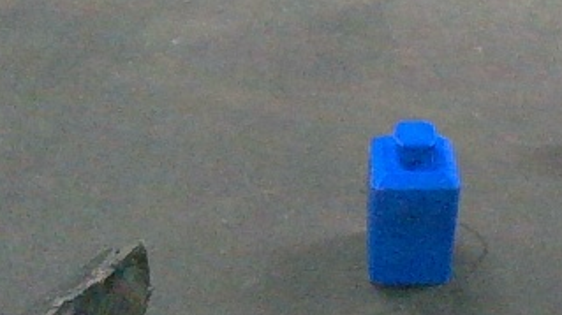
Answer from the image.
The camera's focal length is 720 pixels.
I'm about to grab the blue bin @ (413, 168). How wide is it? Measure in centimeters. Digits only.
4.6

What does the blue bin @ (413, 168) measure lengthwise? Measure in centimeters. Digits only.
9.3

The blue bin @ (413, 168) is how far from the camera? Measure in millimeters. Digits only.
376

